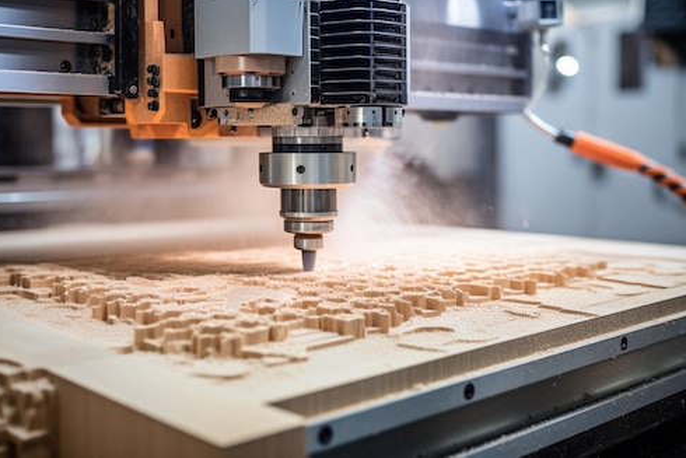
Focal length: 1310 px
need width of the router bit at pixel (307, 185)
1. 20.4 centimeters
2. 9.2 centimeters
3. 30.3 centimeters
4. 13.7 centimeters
2.

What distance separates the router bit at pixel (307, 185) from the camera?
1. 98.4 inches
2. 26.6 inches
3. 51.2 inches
3.

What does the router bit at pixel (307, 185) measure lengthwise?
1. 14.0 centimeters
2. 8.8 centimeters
1.

